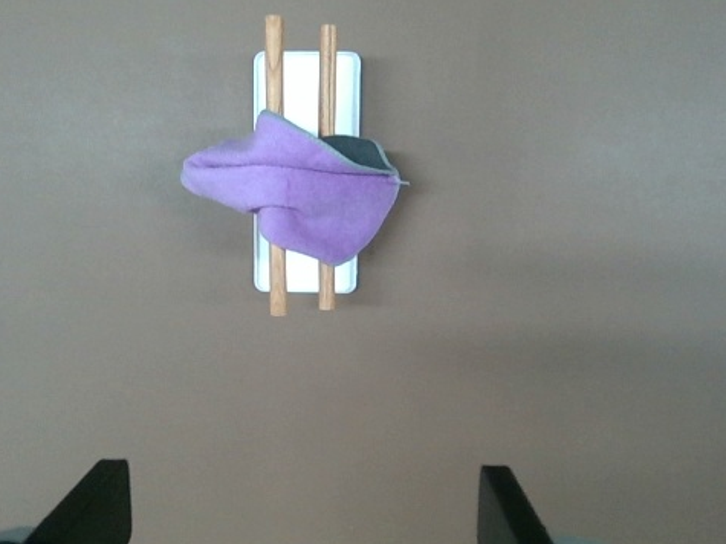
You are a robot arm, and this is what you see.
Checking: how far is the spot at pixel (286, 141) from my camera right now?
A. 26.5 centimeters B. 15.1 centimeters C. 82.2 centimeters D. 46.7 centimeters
D

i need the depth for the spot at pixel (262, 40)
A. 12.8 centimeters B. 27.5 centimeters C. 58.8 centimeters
C

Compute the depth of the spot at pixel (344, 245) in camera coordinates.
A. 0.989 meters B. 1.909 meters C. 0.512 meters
C

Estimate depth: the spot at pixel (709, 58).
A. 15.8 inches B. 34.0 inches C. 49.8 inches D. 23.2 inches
D

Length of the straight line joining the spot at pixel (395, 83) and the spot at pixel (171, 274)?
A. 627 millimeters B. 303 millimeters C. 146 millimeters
B

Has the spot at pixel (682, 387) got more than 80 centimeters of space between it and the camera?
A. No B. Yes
A

